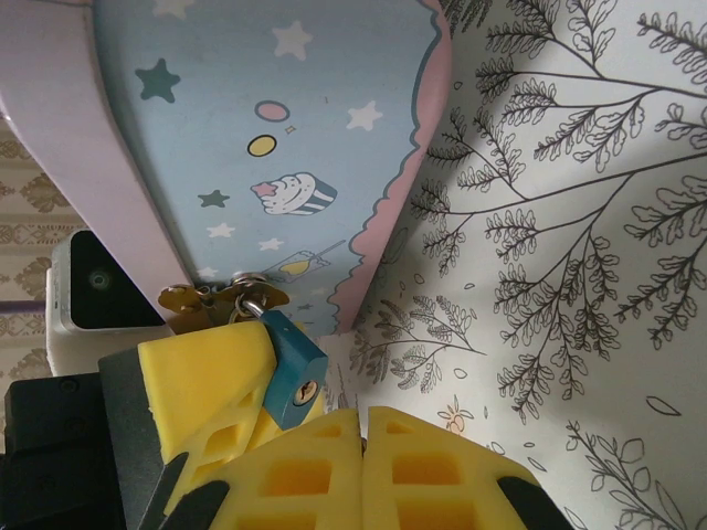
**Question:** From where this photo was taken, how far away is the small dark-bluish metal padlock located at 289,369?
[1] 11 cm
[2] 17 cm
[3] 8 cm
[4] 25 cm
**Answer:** [1]

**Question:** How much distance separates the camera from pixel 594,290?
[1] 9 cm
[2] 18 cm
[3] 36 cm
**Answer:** [1]

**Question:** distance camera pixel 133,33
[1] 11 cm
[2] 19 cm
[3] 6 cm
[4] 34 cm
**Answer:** [3]

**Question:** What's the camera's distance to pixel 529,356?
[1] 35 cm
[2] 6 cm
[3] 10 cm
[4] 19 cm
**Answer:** [3]

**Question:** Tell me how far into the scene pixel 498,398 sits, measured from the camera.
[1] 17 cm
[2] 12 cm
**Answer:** [2]

